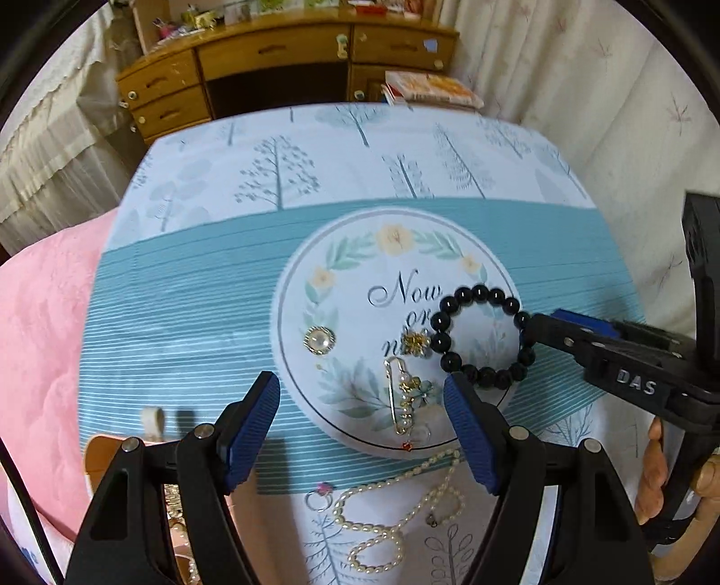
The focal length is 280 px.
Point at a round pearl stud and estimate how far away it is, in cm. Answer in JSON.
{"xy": [320, 341], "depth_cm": 19.3}
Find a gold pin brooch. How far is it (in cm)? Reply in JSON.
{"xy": [403, 396], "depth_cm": 18.1}
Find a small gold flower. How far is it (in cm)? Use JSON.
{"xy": [416, 344], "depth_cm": 19.4}
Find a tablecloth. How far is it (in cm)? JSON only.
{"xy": [180, 288], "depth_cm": 20.2}
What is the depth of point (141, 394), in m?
0.165
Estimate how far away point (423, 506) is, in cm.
15.2
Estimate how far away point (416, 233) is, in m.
0.234
